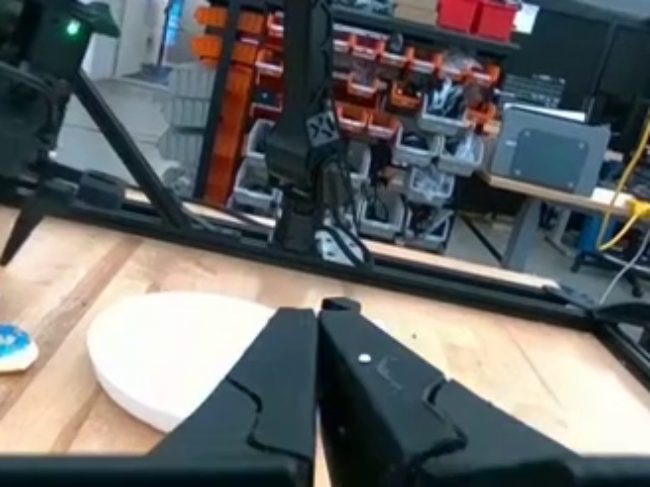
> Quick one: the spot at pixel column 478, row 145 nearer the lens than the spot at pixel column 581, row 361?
No.
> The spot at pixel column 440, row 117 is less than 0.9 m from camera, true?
No.
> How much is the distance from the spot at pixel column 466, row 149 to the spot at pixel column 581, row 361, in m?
Looks like 1.62 m.
